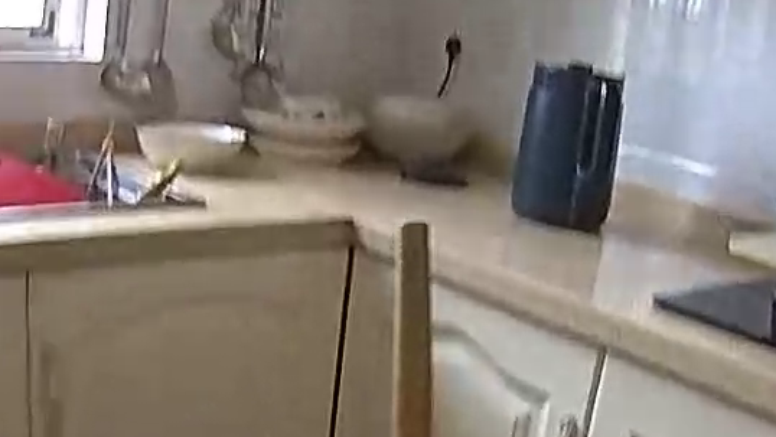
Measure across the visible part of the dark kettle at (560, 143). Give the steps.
True span ≈ 14.0 cm
Edges: (521, 137), (617, 153)
Span in the image = √((617 − 521)² + (153 − 137)²) = 97 px
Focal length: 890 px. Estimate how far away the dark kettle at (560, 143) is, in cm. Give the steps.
Distance from the camera = focal length × true span / span in the image = 890 × 14.0 / 97 = 128.5 cm
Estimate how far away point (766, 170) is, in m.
1.328
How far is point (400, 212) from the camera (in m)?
1.223
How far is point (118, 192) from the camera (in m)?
1.173
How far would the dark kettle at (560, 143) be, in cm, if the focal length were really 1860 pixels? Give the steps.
Distance from the camera = focal length × true span / span in the image = 1860 × 14.0 / 97 = 268.5 cm
